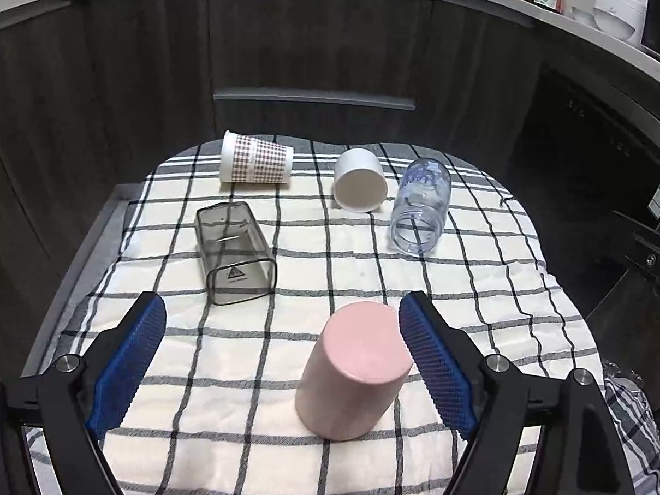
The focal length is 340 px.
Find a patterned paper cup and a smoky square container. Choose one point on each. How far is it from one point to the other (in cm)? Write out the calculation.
Patterned paper cup: pixel (256, 156), depth ~ 43.3 cm
Smoky square container: pixel (235, 252), depth ~ 29.9 cm
Difference across the image ~ 10.6 cm
Depth difference = 43.3 - 29.9 = 13.4 cm
Straight-line distance = sqrt(difference across the image**2 + depth difference**2) = sqrt(10.6**2 + 13.4**2) = 17.1 cm
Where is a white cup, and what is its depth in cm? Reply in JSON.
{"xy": [360, 179], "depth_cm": 40.1}
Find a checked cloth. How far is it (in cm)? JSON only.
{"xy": [230, 462], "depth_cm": 19.6}
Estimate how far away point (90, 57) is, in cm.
81.6
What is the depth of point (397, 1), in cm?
72.1
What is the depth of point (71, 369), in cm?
6.4
